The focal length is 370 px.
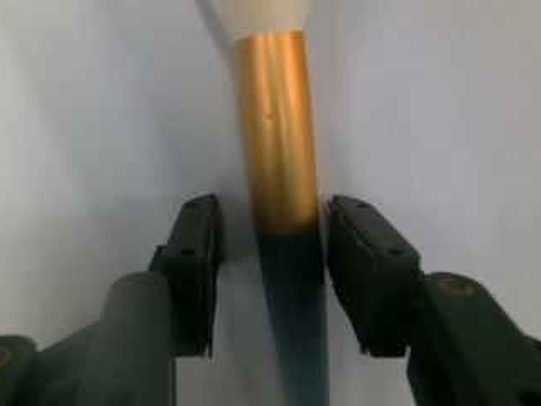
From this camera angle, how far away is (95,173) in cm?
10.0

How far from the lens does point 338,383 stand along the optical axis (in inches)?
4.69

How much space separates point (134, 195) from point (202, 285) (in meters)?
0.046

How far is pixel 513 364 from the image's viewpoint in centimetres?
5.1

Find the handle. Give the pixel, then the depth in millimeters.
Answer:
(279,153), 84 millimeters

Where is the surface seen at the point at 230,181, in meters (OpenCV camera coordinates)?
(-0.011, -0.006, 0.103)

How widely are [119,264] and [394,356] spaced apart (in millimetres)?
77

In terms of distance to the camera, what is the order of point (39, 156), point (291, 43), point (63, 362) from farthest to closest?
point (39, 156)
point (291, 43)
point (63, 362)

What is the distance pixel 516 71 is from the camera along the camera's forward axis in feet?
0.334

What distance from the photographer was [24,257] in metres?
0.103

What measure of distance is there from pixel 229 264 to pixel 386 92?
6.5 cm

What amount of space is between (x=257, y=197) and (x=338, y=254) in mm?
23

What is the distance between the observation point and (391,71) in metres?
0.100

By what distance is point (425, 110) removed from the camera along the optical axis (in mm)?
102

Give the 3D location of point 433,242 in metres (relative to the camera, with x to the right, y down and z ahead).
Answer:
(0.047, 0.012, 0.111)

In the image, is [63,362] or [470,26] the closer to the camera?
[63,362]

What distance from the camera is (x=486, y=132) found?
0.344 ft

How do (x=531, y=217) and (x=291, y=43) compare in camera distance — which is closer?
(x=291, y=43)
